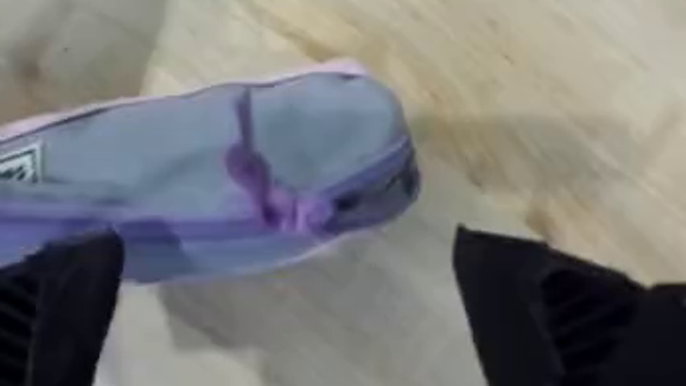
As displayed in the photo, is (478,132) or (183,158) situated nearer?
(183,158)

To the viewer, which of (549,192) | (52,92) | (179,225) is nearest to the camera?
(179,225)

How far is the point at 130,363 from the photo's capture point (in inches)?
13.68

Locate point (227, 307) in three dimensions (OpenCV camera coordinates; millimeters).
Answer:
(-56, 56, 349)

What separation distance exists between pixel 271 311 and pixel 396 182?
0.390 feet

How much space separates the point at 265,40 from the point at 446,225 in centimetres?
12.4

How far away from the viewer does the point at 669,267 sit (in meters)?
0.37

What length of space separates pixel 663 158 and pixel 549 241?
0.07m

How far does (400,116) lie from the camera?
274mm

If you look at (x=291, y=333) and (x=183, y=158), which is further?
(x=291, y=333)

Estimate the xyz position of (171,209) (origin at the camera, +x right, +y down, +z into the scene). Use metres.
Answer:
(-0.059, 0.006, 0.247)

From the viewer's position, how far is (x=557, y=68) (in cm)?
35.5

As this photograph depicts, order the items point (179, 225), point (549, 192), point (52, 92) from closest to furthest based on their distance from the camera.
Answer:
point (179, 225) → point (52, 92) → point (549, 192)

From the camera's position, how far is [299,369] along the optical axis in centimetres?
35.4

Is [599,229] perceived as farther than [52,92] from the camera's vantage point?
Yes

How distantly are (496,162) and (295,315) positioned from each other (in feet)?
0.40

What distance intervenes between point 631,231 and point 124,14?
263 millimetres

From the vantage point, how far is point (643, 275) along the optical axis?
36.5 cm

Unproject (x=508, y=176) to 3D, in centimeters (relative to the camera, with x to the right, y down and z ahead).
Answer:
(7.8, -0.8, 35.6)

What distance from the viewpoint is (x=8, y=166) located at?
0.929 ft

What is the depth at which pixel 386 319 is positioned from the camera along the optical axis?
0.36 metres

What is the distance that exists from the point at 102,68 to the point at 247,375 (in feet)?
0.54

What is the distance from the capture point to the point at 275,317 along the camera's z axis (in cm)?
35.2
